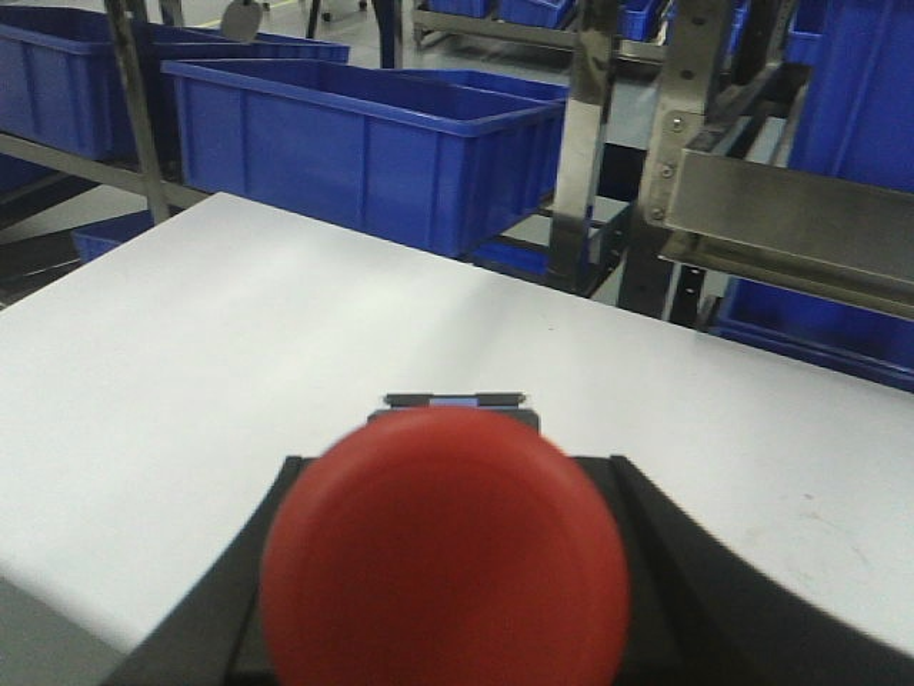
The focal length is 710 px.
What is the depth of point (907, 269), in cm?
55.7
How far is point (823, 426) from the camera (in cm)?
58.3
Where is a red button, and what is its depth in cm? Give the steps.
Location: (443, 553)
Opposite edges: (267, 546), (620, 546)
Apparent size = 620 − 267 = 353 px
Physical size ≈ 3.8 cm
Depth = focal length × physical size ÷ apparent size = 710 × 3.8 ÷ 353 = 7.6 cm
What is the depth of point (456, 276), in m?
0.753
